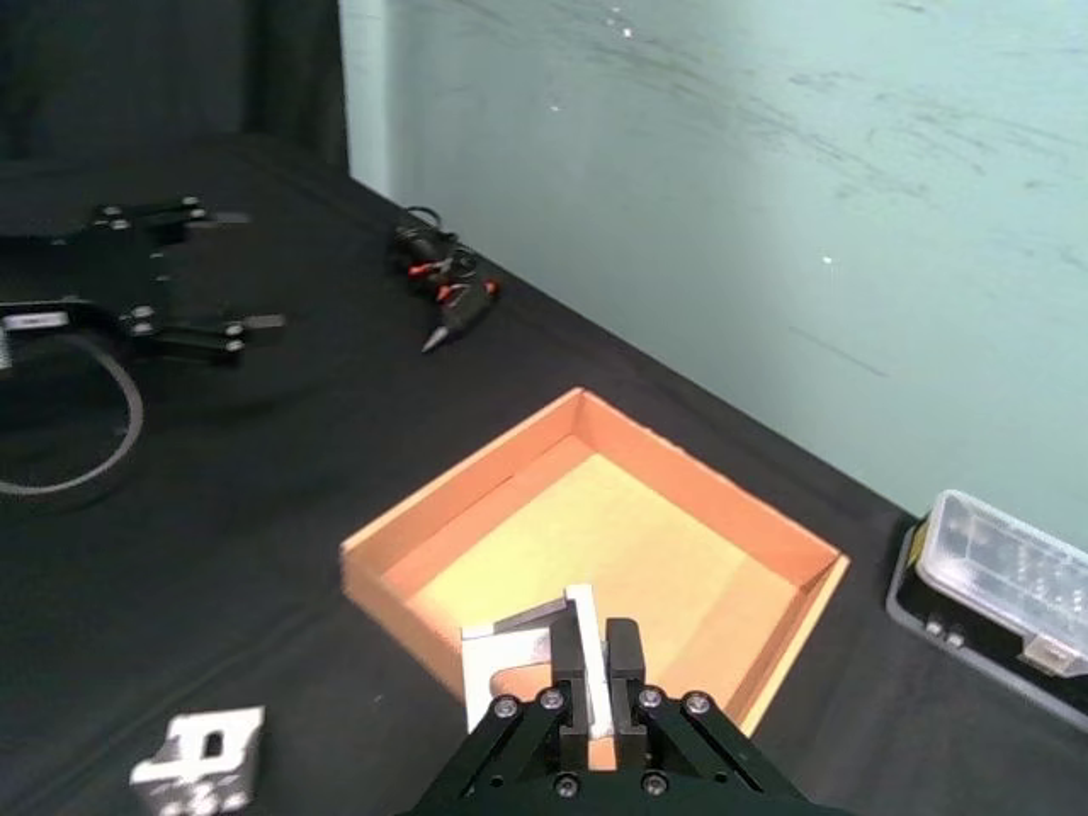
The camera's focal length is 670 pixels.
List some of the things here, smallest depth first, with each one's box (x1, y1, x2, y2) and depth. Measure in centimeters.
clear plastic case: [915, 490, 1088, 678]; 38.7 cm
orange open box: [342, 389, 848, 734]; 40.1 cm

